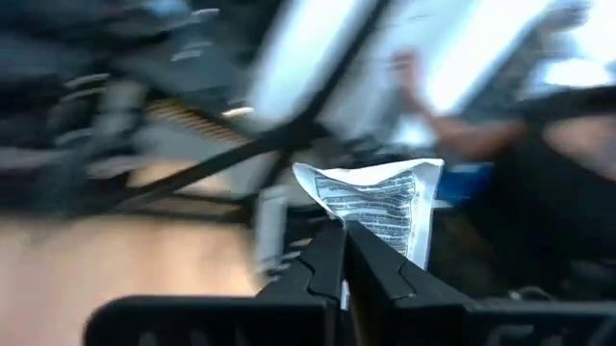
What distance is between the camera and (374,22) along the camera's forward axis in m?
0.458

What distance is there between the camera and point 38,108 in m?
0.273

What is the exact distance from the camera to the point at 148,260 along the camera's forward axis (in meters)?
0.447

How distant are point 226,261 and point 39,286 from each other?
242 mm

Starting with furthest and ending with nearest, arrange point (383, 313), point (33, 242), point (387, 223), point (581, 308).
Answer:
point (33, 242), point (387, 223), point (383, 313), point (581, 308)

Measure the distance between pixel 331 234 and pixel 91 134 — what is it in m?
0.342

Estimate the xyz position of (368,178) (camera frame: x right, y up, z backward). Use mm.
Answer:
(23, -1, -123)

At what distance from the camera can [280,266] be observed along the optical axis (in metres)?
0.584

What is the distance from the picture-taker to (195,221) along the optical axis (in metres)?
0.559

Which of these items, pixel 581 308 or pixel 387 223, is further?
pixel 387 223

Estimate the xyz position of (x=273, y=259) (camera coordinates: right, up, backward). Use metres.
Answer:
(-0.069, -0.156, -0.581)

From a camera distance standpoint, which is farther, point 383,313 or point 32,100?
point 32,100

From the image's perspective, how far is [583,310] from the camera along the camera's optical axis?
0.034 m

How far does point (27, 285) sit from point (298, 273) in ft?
1.414

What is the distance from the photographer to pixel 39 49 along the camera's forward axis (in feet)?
0.913

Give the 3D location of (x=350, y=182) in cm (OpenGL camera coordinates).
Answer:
(1.5, -0.2, -12.1)

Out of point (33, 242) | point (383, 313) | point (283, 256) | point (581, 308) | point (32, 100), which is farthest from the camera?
point (283, 256)

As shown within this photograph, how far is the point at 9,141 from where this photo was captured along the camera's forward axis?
0.860ft

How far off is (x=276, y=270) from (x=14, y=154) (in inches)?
16.11

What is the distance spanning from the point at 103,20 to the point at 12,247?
287 mm

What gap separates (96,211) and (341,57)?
17.29 inches

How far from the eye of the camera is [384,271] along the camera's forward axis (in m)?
0.068

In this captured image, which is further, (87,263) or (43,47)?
(87,263)
